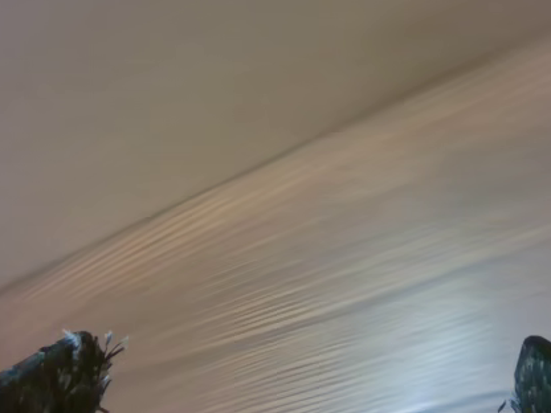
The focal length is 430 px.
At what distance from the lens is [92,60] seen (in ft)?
1.05

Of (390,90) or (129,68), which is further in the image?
(390,90)

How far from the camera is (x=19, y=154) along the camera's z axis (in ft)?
1.26

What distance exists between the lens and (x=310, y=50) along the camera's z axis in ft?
1.12

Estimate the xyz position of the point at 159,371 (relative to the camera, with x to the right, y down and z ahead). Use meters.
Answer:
(-0.103, 0.149, 0.401)

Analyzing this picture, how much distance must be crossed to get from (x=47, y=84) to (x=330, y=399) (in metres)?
0.31

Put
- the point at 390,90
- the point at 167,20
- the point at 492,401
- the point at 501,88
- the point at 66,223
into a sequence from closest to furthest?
1. the point at 492,401
2. the point at 167,20
3. the point at 501,88
4. the point at 390,90
5. the point at 66,223

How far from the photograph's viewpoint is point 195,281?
0.42m

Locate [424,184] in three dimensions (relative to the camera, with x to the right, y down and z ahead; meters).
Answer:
(0.126, -0.018, 0.351)

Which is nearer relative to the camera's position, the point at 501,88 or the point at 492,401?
the point at 492,401

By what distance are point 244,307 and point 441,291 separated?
170 millimetres

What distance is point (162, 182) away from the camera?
1.466 ft

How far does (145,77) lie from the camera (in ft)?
1.11

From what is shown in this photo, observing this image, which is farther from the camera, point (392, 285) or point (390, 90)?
point (390, 90)

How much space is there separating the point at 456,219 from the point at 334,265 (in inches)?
4.17

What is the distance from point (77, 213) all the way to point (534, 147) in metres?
0.44

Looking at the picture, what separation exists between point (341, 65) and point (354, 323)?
0.21 metres

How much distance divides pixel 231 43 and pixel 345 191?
15.7cm

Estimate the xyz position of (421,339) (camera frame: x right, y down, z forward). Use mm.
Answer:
(106, 97, 304)

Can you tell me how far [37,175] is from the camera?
409mm

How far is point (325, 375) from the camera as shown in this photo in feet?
1.07

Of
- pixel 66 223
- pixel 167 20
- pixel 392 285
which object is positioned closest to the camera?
pixel 167 20

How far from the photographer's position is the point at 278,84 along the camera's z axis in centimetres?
36.7
